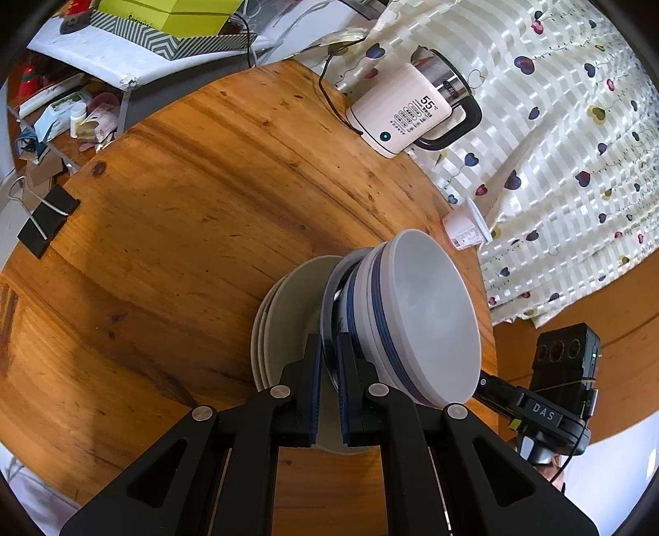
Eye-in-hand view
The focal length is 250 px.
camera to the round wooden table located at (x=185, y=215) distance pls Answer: Somewhere near 16.1 centimeters.
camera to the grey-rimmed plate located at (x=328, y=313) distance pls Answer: Somewhere near 13.4 centimeters.
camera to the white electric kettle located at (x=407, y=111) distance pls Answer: Somewhere near 37.1 centimeters.
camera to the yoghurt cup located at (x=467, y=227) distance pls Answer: Somewhere near 48.5 centimeters.
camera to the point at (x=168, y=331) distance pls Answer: Somewhere near 12.8 centimeters.
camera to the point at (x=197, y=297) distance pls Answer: Somewhere near 14.8 centimeters.
